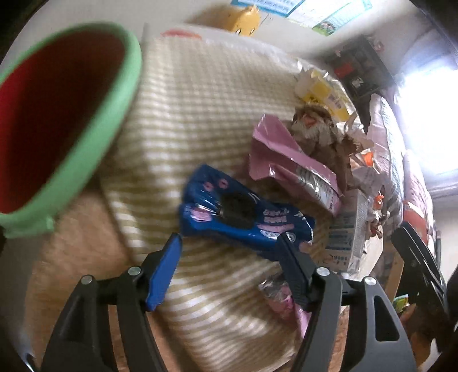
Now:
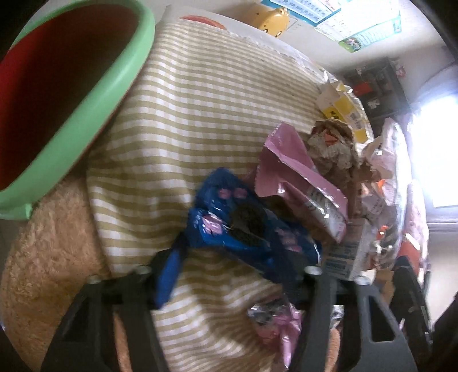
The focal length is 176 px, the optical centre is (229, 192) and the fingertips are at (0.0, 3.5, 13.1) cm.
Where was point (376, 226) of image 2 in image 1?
[370, 194]
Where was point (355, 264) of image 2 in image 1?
[356, 232]
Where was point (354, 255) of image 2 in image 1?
[353, 223]
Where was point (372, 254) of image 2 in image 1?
[371, 221]
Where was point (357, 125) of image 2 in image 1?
[337, 105]
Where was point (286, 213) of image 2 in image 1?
[280, 191]
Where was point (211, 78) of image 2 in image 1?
[197, 85]
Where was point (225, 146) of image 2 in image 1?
[218, 142]
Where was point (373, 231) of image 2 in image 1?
[369, 199]
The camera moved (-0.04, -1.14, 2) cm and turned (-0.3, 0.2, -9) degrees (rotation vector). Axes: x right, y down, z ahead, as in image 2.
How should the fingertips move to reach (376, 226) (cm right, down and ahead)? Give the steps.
Same point in image 1: (370, 194)
Lens distortion: too large to triangulate
Depth by eye: about 17.9 cm
Right of the camera: about 20.5 cm
Down from the camera: about 4.7 cm
Offset = (right, down, depth) - fingertips = (20.5, 4.7, 17.9) - (0.0, 3.5, 13.1) = (20.5, 1.2, 4.8) cm
Between the fingers? no
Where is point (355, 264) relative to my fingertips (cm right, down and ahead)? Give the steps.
Same point in image 1: (356, 232)
Lens distortion: too large to triangulate
Depth by eye: about 15.2 cm
Right of the camera: about 14.6 cm
Down from the camera: about 8.4 cm
Offset = (right, down, depth) - fingertips = (14.6, 8.4, 15.2) - (0.0, 3.5, 13.1) = (14.6, 4.9, 2.1) cm
Between the fingers? no
